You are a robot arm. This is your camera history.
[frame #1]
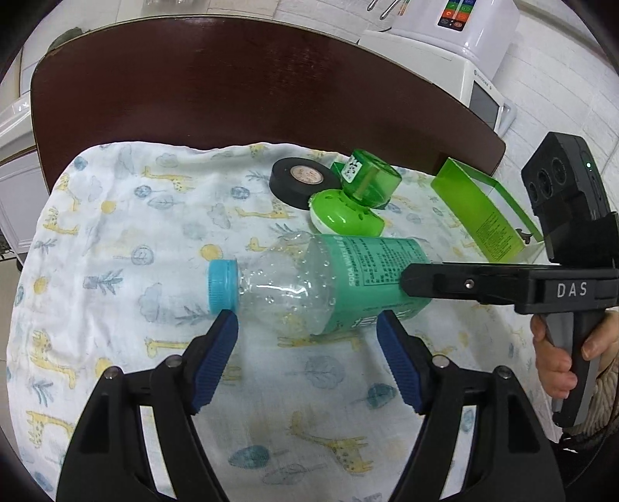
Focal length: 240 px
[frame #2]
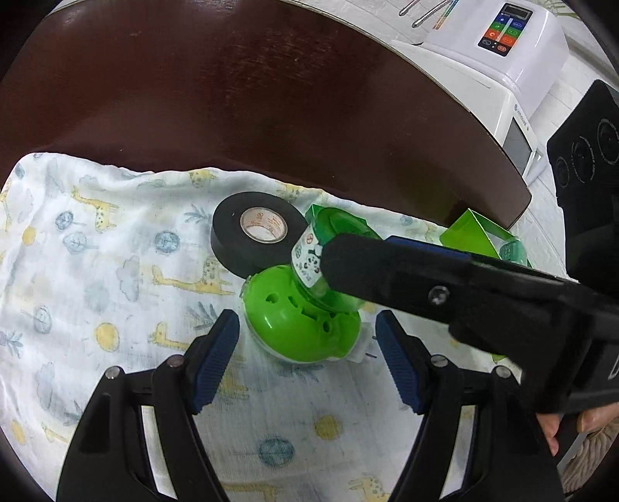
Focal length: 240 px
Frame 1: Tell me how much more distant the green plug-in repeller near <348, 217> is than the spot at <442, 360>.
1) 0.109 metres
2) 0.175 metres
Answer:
1
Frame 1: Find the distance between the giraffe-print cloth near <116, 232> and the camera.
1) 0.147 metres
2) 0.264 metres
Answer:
1
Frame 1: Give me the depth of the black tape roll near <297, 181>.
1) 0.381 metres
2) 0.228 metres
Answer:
2
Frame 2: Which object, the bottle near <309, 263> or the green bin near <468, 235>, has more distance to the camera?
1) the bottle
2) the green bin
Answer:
2
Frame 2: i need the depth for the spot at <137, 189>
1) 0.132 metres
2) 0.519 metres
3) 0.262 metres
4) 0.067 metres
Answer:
1
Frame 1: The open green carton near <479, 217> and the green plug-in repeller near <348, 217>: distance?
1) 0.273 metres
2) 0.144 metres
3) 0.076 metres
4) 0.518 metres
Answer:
1
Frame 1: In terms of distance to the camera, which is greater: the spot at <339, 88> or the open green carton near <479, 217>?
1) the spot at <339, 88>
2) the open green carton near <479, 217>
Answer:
2
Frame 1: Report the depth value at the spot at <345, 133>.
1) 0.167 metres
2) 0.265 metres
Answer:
2
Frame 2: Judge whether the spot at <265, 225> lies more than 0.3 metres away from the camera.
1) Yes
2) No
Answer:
2
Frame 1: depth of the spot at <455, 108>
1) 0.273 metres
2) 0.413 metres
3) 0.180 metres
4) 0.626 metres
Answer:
1
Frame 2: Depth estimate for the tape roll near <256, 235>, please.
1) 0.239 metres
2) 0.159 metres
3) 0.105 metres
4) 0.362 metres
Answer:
2
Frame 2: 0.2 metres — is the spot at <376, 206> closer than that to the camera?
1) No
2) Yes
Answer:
1
